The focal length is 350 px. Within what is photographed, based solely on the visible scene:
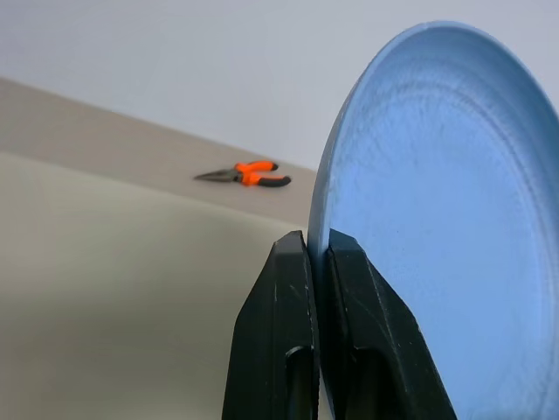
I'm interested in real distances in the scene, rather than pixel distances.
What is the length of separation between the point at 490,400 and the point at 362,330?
0.14 meters

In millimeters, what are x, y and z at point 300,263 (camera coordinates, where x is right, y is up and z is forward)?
(4, -11, 75)

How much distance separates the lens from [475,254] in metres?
0.16

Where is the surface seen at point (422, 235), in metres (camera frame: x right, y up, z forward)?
(0.058, -0.010, 0.142)

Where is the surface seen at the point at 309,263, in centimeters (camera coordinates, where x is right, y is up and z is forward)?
(0.6, -1.2, 7.7)

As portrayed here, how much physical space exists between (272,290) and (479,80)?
160 millimetres

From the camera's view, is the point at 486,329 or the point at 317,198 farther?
the point at 486,329

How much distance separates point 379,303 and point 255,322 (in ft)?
0.08

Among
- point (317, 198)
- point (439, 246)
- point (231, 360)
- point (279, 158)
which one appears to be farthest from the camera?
point (279, 158)

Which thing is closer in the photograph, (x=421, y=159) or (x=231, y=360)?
(x=231, y=360)

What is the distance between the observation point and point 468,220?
162mm

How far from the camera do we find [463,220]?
160mm

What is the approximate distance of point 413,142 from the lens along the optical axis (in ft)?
0.48

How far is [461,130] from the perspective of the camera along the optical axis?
6.58 inches

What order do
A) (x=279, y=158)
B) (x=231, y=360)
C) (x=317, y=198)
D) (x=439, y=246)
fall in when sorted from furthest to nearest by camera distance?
(x=279, y=158) → (x=439, y=246) → (x=317, y=198) → (x=231, y=360)

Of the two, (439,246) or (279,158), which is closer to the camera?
(439,246)

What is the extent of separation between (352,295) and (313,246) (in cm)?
1.9

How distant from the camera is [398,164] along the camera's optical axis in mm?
138

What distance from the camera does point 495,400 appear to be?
15.4 centimetres

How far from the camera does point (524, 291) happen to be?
18.3 cm

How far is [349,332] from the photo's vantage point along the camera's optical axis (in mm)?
62

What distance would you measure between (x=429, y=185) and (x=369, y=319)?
3.98 inches

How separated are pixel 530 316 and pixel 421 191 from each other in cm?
10.4
